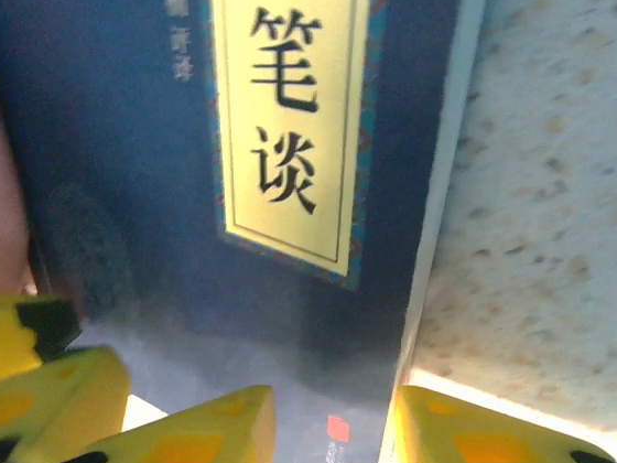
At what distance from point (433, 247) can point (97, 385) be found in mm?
84

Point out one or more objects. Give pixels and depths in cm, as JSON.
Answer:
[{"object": "yellow label", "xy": [294, 121], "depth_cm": 7.6}]

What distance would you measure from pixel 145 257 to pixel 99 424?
0.042 m

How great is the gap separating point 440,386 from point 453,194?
4.7cm

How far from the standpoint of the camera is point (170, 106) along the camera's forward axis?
0.301 ft

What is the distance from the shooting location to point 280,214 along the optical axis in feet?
0.282

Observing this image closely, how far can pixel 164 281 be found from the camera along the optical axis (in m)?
0.116

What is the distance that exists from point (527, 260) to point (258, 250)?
0.176 feet

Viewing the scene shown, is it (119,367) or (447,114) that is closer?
(447,114)

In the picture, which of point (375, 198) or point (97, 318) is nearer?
point (375, 198)

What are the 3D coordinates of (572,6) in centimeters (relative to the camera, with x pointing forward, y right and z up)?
(6.2, 3.9, 3.3)

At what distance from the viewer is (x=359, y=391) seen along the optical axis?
9.2cm

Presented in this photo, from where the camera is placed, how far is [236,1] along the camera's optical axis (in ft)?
0.244

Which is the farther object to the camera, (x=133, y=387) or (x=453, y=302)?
(x=133, y=387)

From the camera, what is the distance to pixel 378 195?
0.239ft

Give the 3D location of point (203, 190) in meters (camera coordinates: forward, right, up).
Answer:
(0.096, -0.023, 0.009)

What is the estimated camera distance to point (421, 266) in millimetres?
79

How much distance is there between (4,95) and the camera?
12.2cm
